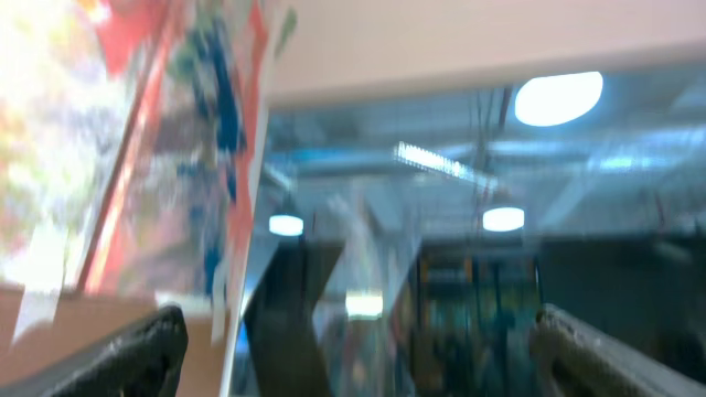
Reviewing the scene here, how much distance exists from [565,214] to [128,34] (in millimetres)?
3113

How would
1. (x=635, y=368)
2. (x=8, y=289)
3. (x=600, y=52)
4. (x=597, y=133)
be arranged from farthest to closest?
(x=597, y=133)
(x=600, y=52)
(x=8, y=289)
(x=635, y=368)

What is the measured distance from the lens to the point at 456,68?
3.463ft

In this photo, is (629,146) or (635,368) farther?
(629,146)

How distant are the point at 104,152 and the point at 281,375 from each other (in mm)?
665

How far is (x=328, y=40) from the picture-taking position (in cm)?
117.4

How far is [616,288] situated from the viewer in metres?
0.828

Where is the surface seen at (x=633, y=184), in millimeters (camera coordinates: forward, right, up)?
(2777, 2177, 112)

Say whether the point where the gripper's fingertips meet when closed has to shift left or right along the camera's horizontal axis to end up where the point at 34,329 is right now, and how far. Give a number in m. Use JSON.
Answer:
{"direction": "left", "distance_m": 0.467}

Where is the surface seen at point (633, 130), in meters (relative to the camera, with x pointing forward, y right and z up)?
(2.490, 1.953, 0.480)

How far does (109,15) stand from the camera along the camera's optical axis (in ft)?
2.138

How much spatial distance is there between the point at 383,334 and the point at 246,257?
446 mm

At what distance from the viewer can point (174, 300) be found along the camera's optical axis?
2.531ft

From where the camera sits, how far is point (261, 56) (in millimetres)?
1175

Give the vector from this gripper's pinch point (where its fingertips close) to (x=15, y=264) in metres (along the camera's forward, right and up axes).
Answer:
(0.406, -0.479, -0.058)

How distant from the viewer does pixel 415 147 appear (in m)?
2.860

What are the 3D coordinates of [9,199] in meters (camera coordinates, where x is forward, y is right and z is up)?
(0.497, -0.485, 0.000)

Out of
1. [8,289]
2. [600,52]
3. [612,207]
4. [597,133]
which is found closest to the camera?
[8,289]

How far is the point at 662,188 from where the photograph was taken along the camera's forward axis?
8.949 feet

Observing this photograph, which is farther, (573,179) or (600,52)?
(573,179)

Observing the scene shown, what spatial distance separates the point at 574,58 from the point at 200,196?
1.061 m

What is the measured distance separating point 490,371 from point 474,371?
35mm

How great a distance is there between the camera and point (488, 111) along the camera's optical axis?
2472 mm

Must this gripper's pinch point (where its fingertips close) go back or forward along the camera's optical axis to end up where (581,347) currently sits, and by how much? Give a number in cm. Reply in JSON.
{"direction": "back", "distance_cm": 2.0}

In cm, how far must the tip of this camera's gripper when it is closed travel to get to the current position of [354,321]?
88.0

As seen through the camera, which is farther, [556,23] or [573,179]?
[573,179]

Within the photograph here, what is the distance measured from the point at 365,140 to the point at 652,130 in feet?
6.657
